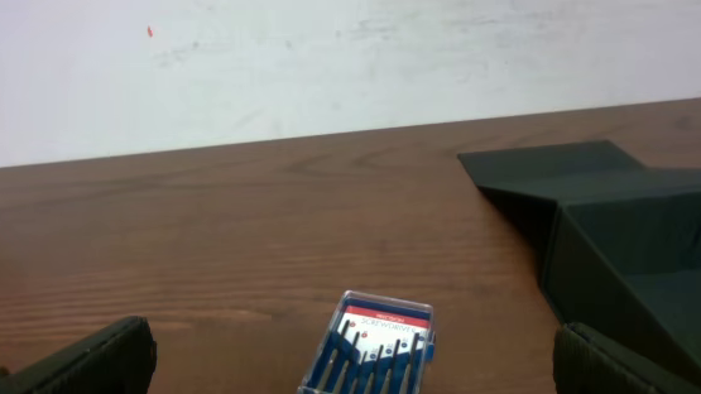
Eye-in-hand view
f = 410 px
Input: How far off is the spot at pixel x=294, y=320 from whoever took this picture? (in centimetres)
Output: Roughly 31.8 cm from the viewpoint.
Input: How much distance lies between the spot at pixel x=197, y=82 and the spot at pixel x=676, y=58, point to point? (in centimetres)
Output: I'd say 68.8 cm.
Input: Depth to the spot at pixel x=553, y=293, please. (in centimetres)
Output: The depth is 30.4 cm.
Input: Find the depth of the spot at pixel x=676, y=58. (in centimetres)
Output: It's 59.2 cm away.
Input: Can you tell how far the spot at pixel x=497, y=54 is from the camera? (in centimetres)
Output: The spot at pixel x=497, y=54 sits about 56.4 cm away.
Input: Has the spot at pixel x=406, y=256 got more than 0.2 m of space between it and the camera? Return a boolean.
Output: True
